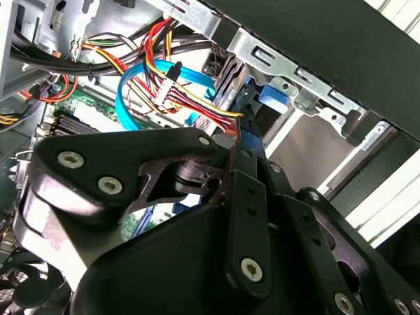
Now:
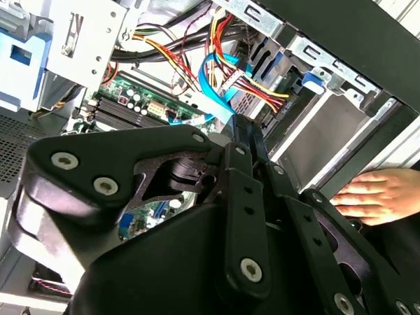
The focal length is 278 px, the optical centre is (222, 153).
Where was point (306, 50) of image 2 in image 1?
[255, 53]
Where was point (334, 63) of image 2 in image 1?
[297, 71]
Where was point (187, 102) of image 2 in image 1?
[159, 123]
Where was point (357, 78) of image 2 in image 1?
[331, 92]
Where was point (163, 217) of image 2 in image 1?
hidden
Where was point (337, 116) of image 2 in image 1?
[323, 143]
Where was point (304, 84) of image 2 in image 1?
[261, 100]
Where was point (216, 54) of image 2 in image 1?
[146, 62]
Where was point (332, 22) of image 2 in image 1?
[285, 12]
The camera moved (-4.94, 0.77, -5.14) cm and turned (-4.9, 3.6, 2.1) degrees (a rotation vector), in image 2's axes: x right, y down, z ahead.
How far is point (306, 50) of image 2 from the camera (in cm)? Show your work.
Same point in image 1: (255, 53)
Lens distortion: small
With the camera's turn undone = (255, 53) rotated by (4.9, -3.6, -2.1) degrees = (234, 25)
Parallax in x = 234 - 306 = -72 px
Pixels from centre = 234 - 222 = 12 px
Depth = (focal length · move right - pixels from centre · move ahead) / parallax = (278 · (-4.94) - 12 · (-5.14)) / (-72) = (-1373.32 - (-61.68)) / (-72) = -1311.64 / (-72) = 18.2 cm
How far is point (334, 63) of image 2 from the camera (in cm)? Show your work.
Same point in image 1: (297, 71)
Lens distortion: small
With the camera's turn undone = (297, 71) rotated by (4.9, -3.6, -2.1) degrees = (277, 43)
Parallax in x = 277 - 334 = -57 px
Pixels from centre = 277 - 222 = 55 px
Depth = (focal length · move right - pixels from centre · move ahead) / parallax = (278 · (-4.94) - 55 · (-5.14)) / (-57) = (-1373.32 - (-282.7)) / (-57) = -1090.62 / (-57) = 19.1 cm
